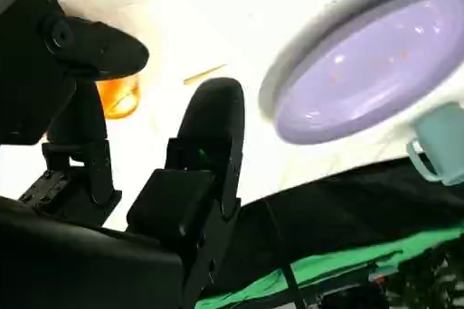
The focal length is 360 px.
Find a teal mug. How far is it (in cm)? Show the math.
Pixel: (449, 146)
Edges: (443, 105), (443, 184)
Span in pixels = 184 - 105 = 79 px
Physical span ~ 11.0 cm
Depth = focal length * physical span / span in pixels = 360 * 11.0 / 79 = 50.1 cm
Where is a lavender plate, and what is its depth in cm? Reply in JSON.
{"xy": [371, 73], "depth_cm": 35.0}
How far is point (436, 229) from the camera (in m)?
0.93
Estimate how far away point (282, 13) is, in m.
0.25
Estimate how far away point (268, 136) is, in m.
0.40
